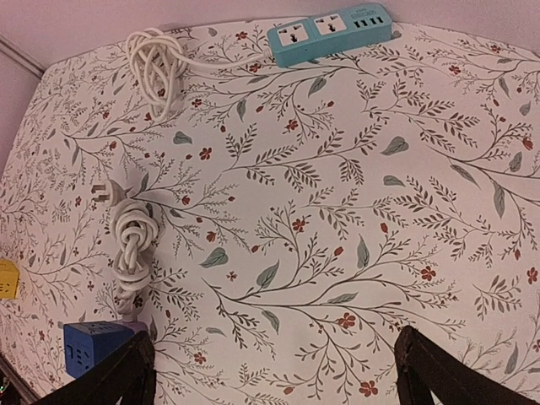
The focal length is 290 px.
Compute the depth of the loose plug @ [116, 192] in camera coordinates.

roughly 0.311m

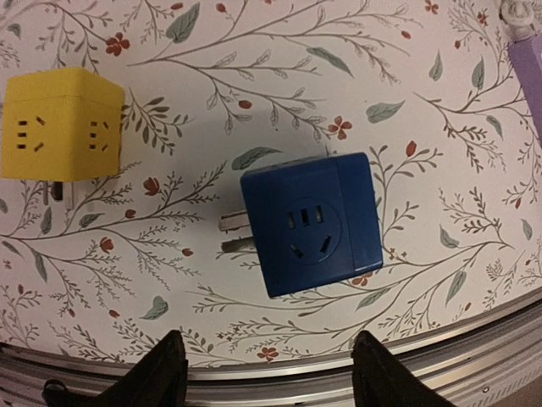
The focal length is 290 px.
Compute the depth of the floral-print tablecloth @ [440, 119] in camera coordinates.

roughly 0.180m

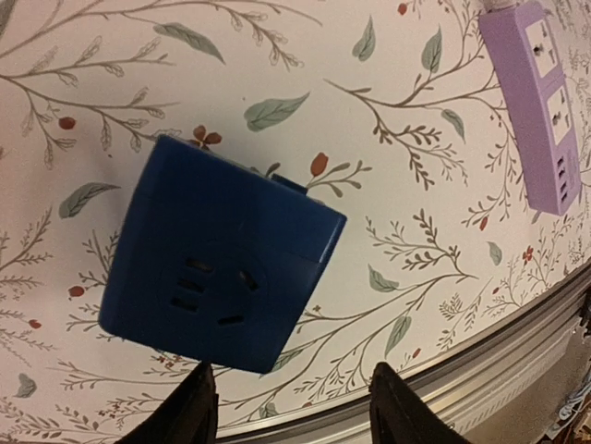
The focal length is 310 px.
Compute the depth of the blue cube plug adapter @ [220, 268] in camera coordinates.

roughly 0.087m

